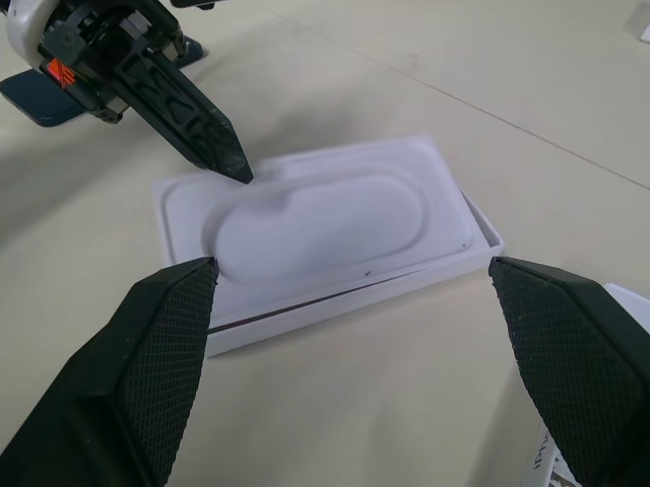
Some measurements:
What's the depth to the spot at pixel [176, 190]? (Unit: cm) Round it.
24 cm

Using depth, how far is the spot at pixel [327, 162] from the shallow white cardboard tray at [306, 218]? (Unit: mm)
58 mm

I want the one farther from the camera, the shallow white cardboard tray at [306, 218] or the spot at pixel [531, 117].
The spot at pixel [531, 117]

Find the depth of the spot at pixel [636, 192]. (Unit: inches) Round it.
10 in

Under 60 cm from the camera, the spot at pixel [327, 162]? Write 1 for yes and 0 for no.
1

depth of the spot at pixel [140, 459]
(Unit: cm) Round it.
6 cm

